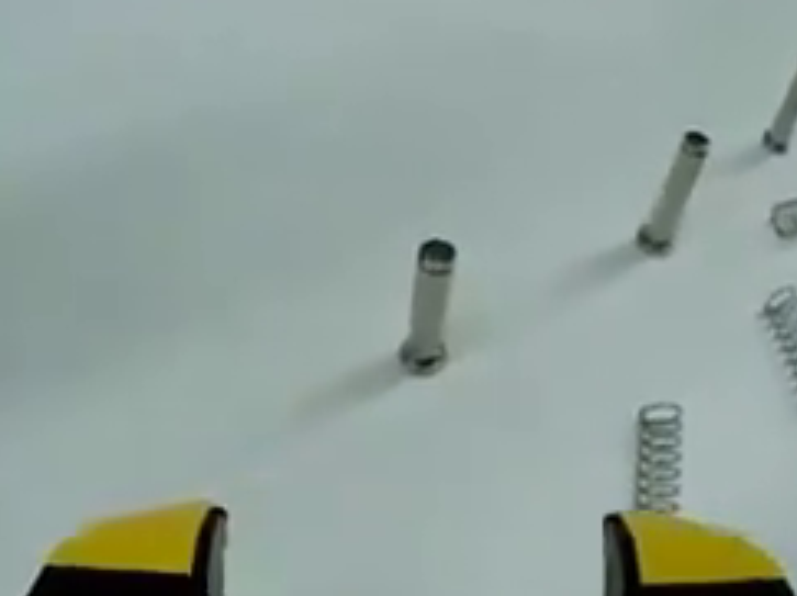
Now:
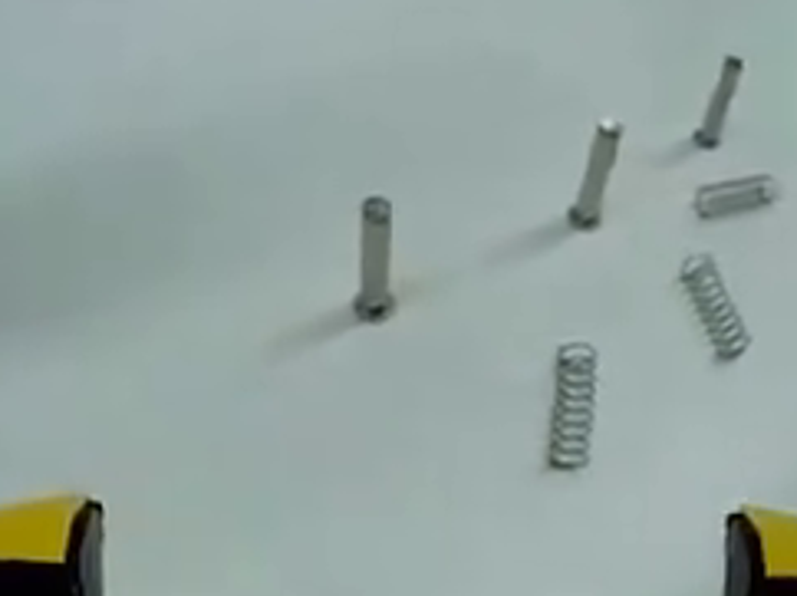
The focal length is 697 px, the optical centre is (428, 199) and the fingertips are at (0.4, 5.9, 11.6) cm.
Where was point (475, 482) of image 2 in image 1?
[550, 557]
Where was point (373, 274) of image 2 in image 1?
[426, 324]
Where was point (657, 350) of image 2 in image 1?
[740, 399]
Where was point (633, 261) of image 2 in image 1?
[708, 291]
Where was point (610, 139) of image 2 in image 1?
[696, 154]
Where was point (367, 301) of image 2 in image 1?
[416, 351]
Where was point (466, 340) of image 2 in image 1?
[529, 393]
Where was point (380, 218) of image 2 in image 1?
[441, 267]
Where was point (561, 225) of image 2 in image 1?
[629, 249]
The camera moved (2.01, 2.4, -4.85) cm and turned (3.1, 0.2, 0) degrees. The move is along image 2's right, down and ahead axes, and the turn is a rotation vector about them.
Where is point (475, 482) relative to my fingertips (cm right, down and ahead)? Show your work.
Match in image 1: (550, 557)
Lens distortion: too large to triangulate
Depth by eye ≈ 23.5 cm
Right of the camera ≈ 1.7 cm
Down from the camera ≈ 10.1 cm
Offset = (right, down, depth) - fingertips = (1.7, 10.1, 23.5) - (0.4, 5.9, 11.6) = (1.3, 4.2, 11.9) cm
If I closed now, would that point be between the fingertips? no
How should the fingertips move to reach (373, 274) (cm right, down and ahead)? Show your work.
Match in image 1: (426, 324)
Lens distortion: small
With the camera's turn undone = (426, 324) rotated by (-3.1, -0.2, 0) degrees = (424, 363)
Disparity in y = 363 - 274 = 89 px
Pixels from centre = 363 - 199 = 164 px
Depth = (focal length · move down - pixels from centre · move ahead) / disparity = (697 · 2.4 - 164 · (-4.85)) / 89 = (1672.8 - (-795.4)) / 89 = 2468.2 / 89 = 27.7 cm
Right of the camera = (x - centre x) · depth / focal length = (373 - 428) · 27.7 / 697 = -2.2 cm
Down from the camera = (y - centre y) · depth / focal length = (274 - 199) · 27.7 / 697 = 3.0 cm
Offset = (right, down, depth) - fingertips = (-2.2, 3.0, 27.7) - (0.4, 5.9, 11.6) = (-2.6, -2.9, 16.1) cm
If I closed now, would that point be between the fingertips? no
